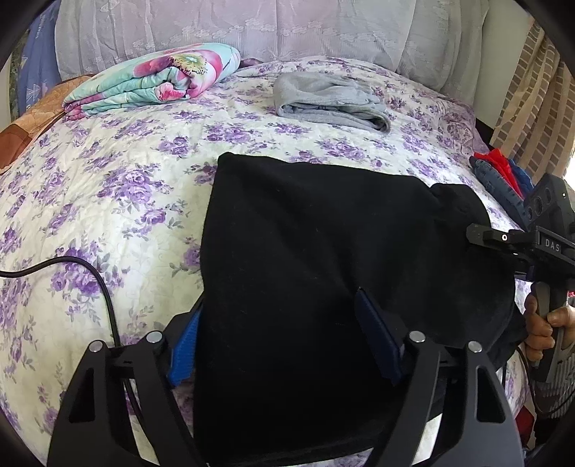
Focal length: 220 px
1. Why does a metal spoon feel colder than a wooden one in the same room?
Metal conducts heat away from your hand faster than wood does.
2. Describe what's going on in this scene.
A large piece of black fabric is spread out in front, with grippers around it and a hand holding one of them at the right. Behind it is a bed with a purple and white floral cover, with some folded fabrics lying on it.
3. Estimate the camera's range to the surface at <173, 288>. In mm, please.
122 mm.
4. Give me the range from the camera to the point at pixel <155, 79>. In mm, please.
310 mm.
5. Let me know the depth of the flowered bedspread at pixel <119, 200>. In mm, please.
143 mm.
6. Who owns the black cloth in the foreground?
The photo doesn't show who owns it, so I can't tell.
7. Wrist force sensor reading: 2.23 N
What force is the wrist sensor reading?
2.23 N
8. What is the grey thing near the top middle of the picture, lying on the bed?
A folded grey cloth.
